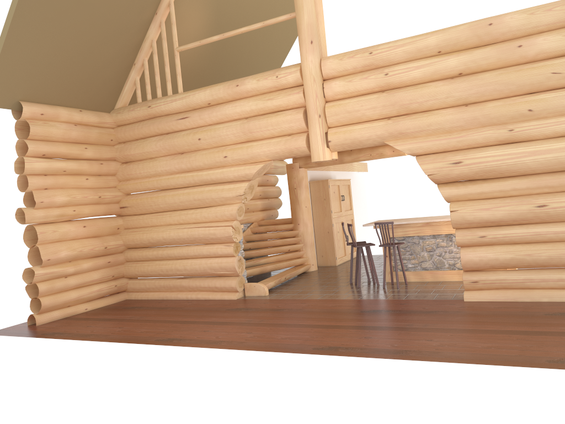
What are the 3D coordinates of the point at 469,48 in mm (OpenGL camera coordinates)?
(3059, 2663, -7991)

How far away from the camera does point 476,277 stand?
7.97m

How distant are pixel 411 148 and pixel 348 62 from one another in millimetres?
1937

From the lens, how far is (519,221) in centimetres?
766

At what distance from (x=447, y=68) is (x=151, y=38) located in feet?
21.5

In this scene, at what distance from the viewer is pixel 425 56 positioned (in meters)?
8.27

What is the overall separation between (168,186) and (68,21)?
3.76 meters

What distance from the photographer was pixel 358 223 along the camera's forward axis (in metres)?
17.3

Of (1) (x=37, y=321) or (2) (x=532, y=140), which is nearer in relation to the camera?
(2) (x=532, y=140)

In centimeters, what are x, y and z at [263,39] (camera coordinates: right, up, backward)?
(-56, 509, -1445)

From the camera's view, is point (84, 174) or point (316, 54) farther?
point (84, 174)

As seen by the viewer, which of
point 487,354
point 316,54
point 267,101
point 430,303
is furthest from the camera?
point 267,101

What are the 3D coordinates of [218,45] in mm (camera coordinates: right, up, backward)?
(-1703, 4445, -13074)

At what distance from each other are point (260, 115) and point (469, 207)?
4.35 m

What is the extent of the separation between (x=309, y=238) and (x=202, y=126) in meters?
4.39

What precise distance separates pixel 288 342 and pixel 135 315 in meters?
4.13

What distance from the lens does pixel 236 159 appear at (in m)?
9.96

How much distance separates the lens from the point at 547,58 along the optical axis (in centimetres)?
750

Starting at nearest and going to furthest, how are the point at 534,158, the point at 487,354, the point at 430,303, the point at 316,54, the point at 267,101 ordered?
the point at 487,354, the point at 534,158, the point at 430,303, the point at 316,54, the point at 267,101

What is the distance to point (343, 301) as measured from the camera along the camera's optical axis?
29.3 feet

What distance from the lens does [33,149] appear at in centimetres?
958

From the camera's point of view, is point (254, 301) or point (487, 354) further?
point (254, 301)

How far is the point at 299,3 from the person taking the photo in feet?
29.5
